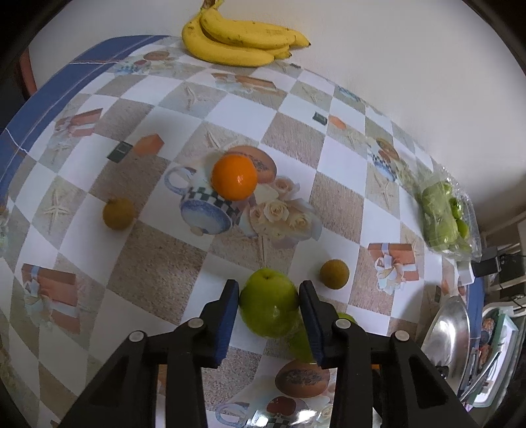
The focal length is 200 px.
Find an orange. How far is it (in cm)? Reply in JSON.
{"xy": [234, 174], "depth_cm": 13.9}
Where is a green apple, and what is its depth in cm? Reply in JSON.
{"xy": [269, 301], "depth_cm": 10.8}
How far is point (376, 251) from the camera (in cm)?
19.5
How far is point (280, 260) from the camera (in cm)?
16.3
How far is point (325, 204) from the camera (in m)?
0.193
